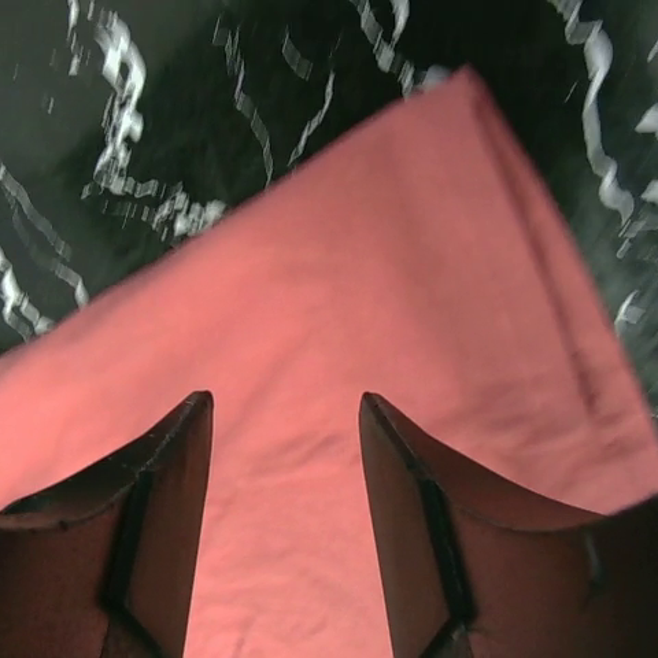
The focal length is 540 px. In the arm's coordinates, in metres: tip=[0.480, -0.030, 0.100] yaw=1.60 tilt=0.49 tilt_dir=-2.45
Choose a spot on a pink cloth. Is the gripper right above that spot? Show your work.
Pink cloth: at (409, 270)
Going straight down, the gripper lands at: (352, 284)
Offset right in the picture ≈ 0.022 m
Offset up in the picture ≈ 0.008 m
Picture right, in the arm's axes = (cos(yaw), sin(yaw)) = (cos(1.60), sin(1.60)) = (-0.029, 1.000)
Picture up, in the arm's axes = (-sin(yaw), cos(yaw)) = (-1.000, -0.029)
Move = offset right × picture right + offset up × picture up = 0.022 × (-0.029, 1.000) + 0.008 × (-1.000, -0.029) = (-0.009, 0.022) m
New position = tip + move = (0.480, -0.030) + (-0.009, 0.022) = (0.471, -0.008) m
Length of the move = √((-0.009)² + 0.022²) = 0.024 m
Lined up (within 0.02 m)? 0.024 ≥ 0.02, so no
